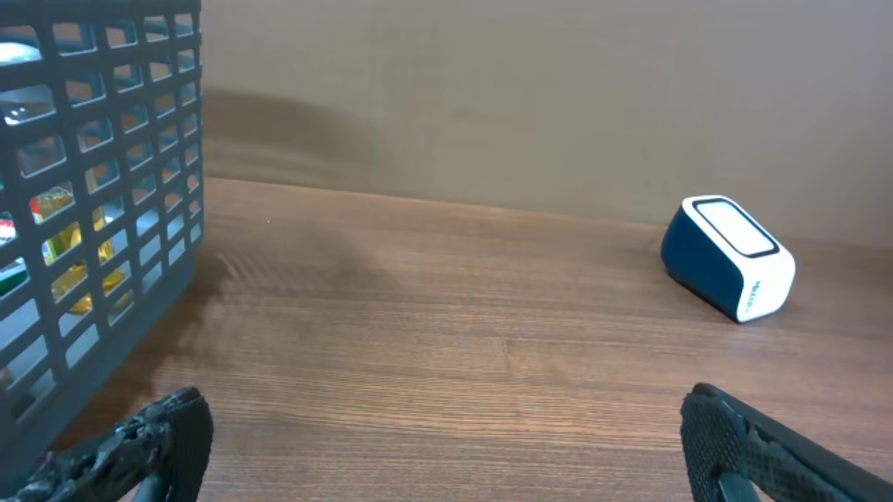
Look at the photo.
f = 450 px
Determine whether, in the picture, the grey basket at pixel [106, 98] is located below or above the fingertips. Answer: above
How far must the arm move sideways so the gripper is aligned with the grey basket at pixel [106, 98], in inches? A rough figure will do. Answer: left 7 inches
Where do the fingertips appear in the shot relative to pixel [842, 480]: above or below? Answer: above
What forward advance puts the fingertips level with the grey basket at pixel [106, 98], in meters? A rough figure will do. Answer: roughly 0.17 meters
